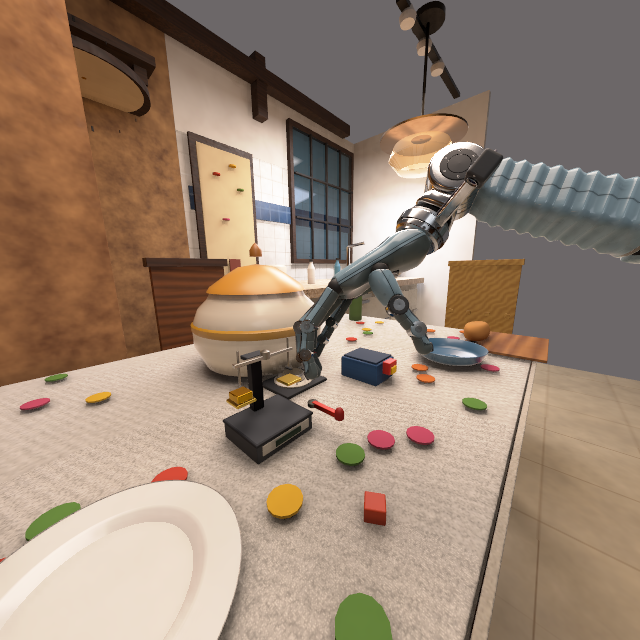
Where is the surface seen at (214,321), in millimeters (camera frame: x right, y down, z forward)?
(-287, 4, 689)

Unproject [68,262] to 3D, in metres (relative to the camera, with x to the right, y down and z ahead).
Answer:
(-0.842, -0.193, 0.847)

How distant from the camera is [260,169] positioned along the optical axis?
9.162 ft

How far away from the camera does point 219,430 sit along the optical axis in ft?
1.690

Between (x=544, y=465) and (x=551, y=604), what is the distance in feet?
2.480

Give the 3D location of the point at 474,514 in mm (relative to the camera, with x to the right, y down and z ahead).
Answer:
(204, 257, 334)

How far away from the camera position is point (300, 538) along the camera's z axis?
307mm

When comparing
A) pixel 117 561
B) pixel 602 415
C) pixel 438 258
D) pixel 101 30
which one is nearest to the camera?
pixel 117 561

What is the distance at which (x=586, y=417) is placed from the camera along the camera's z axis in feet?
5.971

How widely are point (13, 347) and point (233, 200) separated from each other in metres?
2.166

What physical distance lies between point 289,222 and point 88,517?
10.466 ft

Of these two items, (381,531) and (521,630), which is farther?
(521,630)

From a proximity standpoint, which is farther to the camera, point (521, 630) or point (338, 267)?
point (338, 267)

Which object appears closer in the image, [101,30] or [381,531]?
[381,531]

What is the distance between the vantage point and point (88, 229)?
873mm

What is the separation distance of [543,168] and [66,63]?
1318mm

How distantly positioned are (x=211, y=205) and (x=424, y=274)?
275.8cm

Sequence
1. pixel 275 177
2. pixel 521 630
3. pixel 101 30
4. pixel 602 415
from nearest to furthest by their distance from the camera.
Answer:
pixel 521 630, pixel 101 30, pixel 602 415, pixel 275 177

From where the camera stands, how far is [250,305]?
2.279 feet

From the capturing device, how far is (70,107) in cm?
80.7

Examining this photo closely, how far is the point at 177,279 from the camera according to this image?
1.547m

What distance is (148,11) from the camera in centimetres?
184.6

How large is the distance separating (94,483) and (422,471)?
51.3cm
